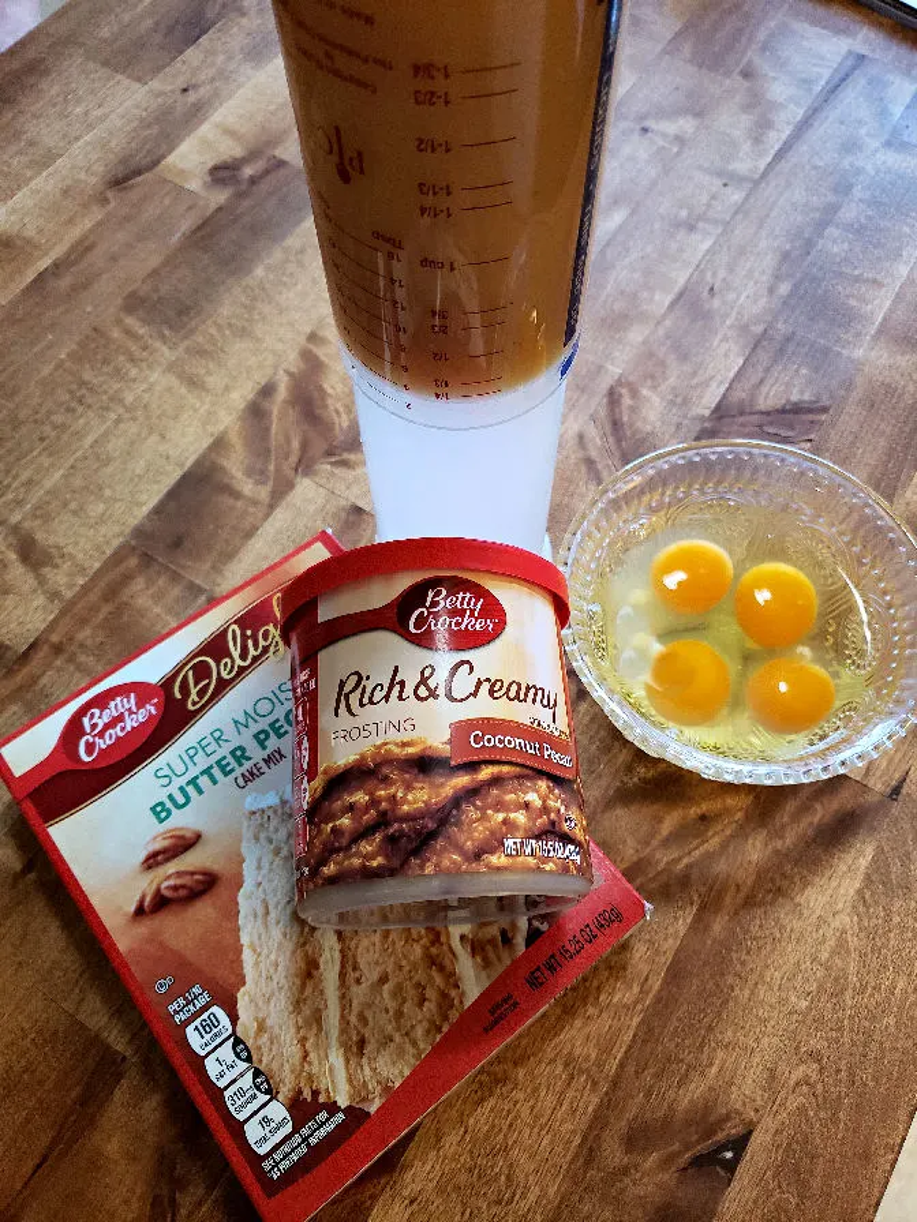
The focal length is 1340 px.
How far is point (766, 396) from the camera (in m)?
0.568
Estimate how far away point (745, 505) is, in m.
0.534
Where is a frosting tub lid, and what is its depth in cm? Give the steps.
Location: (422, 562)
Endpoints: (291, 581), (556, 565)
Span in the image = sqrt((556 - 291)^2 + (581 - 565)^2) = 265 px
Physical span ≈ 8.1 cm
Distance from the camera = focal length * physical span / span in the image = 1340 * 8.1 / 265 = 41.0 cm
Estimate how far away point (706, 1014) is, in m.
0.439
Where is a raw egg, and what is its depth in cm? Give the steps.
Location: (691, 576)
Endpoints: (652, 587), (732, 565)
Span in the image = sqrt((732 - 652)^2 + (587 - 565)^2) = 83 px
Physical span ≈ 3.1 cm
Distance from the camera = focal length * physical span / span in the image = 1340 * 3.1 / 83 = 50.0 cm
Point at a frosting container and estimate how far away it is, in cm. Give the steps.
Location: (431, 735)
Endpoints: (420, 539), (445, 924)
Span in the image = sqrt((445 - 420)^2 + (924 - 539)^2) = 386 px
Physical span ≈ 11.4 cm
Distance from the camera = focal length * physical span / span in the image = 1340 * 11.4 / 386 = 39.6 cm
